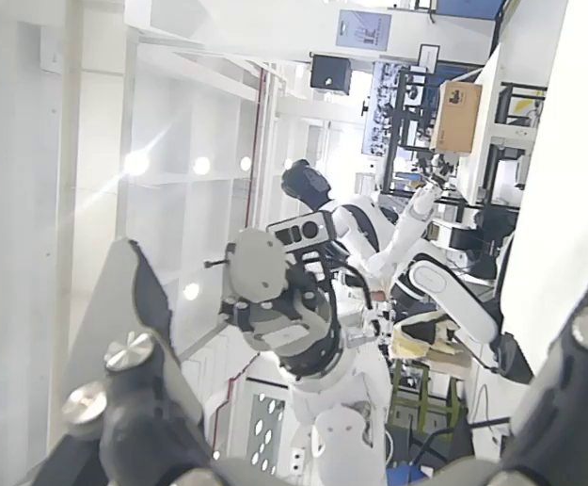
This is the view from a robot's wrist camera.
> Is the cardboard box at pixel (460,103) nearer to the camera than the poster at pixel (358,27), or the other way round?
the cardboard box
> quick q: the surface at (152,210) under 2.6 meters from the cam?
nope
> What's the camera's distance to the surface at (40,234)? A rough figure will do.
approx. 5.0 meters
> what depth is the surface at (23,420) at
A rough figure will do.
approx. 5.3 meters
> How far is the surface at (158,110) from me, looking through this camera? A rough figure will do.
approx. 5.4 meters
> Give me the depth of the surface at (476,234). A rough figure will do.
approx. 2.6 meters
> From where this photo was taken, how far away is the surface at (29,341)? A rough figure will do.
approx. 5.2 meters
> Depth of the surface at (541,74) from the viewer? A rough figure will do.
approx. 2.5 meters
